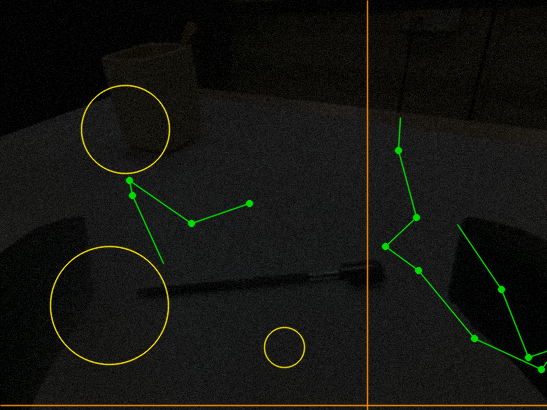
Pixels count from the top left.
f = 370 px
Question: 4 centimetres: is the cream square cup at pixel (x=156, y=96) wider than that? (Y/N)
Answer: Y

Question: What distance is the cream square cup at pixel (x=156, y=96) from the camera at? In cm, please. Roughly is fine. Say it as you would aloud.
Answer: forty centimetres

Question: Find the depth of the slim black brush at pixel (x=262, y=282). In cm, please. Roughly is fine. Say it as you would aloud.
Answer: twenty-five centimetres

